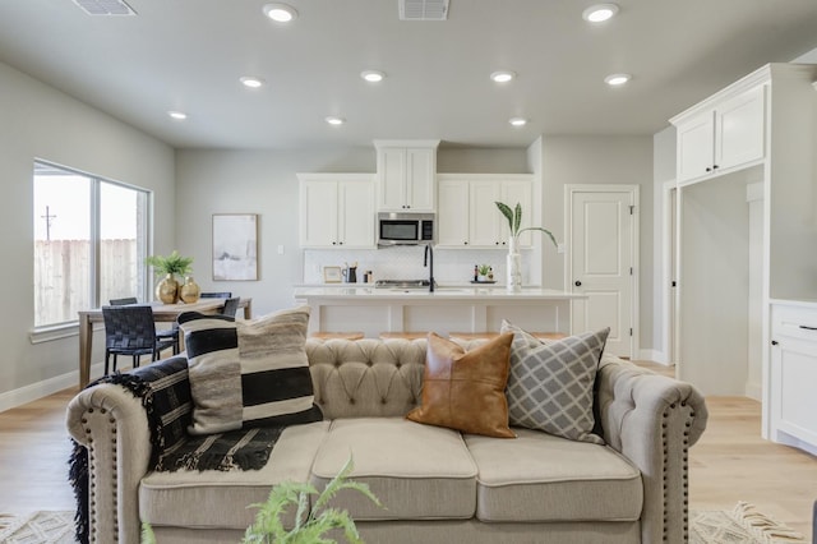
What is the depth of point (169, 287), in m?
4.184
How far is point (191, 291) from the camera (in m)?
4.273
